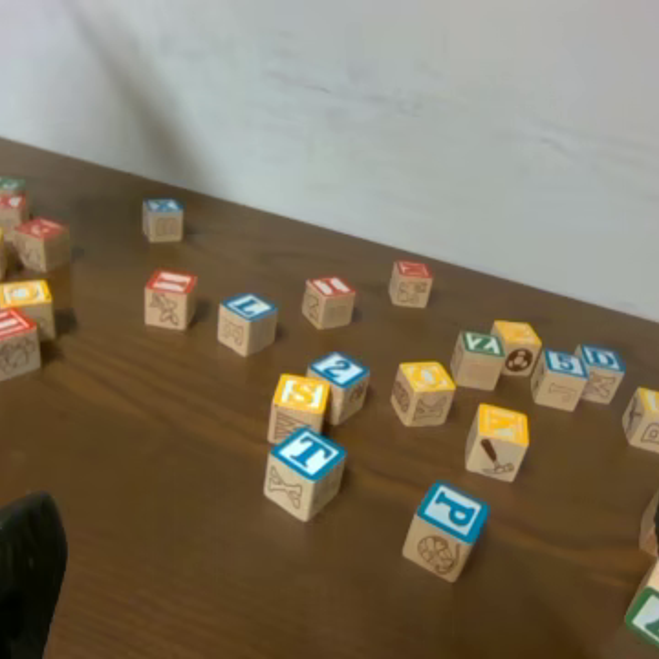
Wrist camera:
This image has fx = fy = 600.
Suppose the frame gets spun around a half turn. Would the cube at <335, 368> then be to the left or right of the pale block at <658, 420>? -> right
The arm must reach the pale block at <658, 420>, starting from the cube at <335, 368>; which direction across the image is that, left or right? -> right
